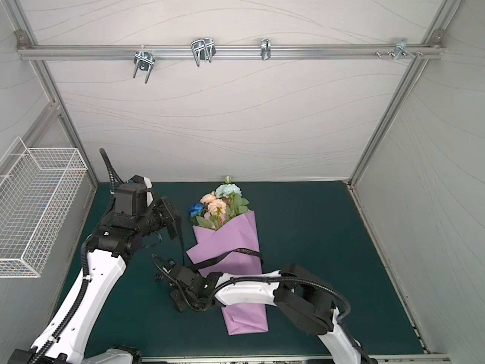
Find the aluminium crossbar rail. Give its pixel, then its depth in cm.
(27, 52), 78.9 cm
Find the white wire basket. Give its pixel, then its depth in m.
(29, 209), 0.727 m
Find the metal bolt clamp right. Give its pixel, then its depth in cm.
(400, 47), 78.3 cm
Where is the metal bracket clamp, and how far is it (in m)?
(266, 52), 0.798 m
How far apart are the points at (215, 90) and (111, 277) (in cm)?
72.0
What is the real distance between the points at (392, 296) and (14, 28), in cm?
142.5
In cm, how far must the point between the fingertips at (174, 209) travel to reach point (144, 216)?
15.9
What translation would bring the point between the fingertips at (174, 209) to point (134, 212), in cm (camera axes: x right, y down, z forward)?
-5.3, 0.6, -20.7
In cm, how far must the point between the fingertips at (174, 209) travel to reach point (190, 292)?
23.1
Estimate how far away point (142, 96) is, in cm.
95.0
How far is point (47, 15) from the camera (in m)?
0.78
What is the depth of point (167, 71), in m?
0.89
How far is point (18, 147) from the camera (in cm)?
77.6
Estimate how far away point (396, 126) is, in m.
1.01
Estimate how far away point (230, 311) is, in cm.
84.8
